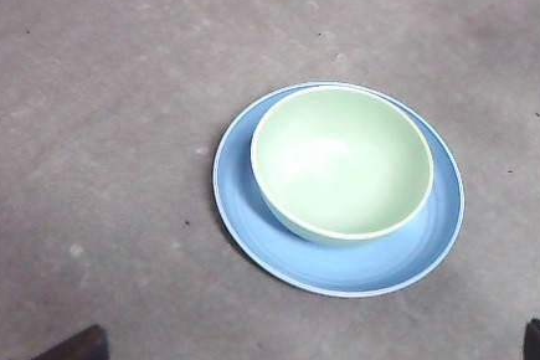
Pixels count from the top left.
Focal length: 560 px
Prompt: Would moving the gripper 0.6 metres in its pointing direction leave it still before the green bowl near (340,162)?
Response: No

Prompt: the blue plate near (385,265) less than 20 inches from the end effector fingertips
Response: Yes

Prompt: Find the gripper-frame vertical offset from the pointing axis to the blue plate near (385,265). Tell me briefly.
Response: The gripper should go 0.123 metres down.

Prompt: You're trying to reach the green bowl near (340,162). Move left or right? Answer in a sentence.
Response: To center on the green bowl near (340,162), the arm must translate right.

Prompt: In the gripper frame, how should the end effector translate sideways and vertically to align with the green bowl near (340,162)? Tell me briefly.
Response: It's 0.017 metres right and 0.061 metres down.

